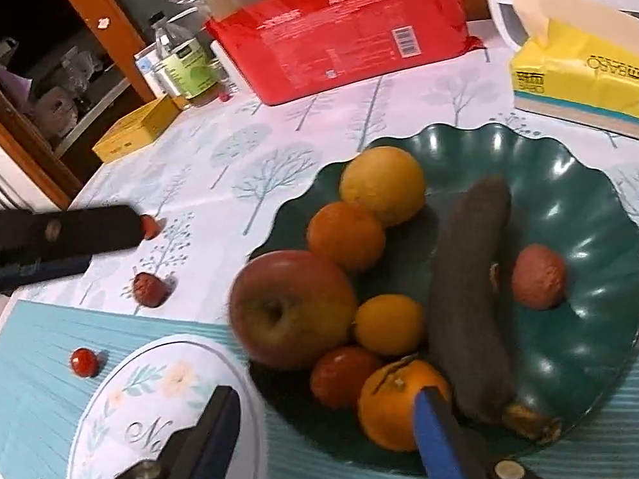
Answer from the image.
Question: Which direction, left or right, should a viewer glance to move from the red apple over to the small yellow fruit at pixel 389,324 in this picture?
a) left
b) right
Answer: b) right

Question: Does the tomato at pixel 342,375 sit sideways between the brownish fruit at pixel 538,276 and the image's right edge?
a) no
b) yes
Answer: a) no

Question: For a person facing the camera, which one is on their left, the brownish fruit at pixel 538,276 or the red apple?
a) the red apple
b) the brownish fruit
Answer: b) the brownish fruit

